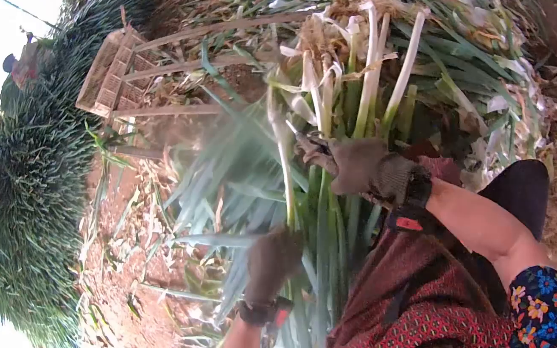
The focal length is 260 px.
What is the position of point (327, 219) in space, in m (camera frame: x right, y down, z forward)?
(0.094, 0.087, 0.487)

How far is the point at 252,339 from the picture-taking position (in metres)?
0.350

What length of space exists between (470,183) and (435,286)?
0.457 meters

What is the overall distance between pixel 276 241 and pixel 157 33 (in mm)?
1705

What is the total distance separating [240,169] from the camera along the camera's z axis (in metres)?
0.627

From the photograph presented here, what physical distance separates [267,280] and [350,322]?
0.175m

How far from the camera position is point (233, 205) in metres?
0.626

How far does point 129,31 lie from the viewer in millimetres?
1095

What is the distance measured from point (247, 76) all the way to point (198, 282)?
92.5 cm

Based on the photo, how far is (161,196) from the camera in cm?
111.1

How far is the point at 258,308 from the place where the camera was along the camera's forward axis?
0.372 metres

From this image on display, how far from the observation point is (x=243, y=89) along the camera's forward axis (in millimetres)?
1097

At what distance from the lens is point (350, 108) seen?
22.43 inches

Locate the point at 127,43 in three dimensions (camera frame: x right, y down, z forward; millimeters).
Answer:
(-812, -703, 1096)

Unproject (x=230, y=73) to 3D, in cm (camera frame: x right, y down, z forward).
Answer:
(-21.9, -46.2, 111.8)

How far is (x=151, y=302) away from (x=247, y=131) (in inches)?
40.13

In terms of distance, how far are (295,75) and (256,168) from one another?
0.265 meters

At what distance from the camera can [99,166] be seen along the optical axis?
1.367 metres
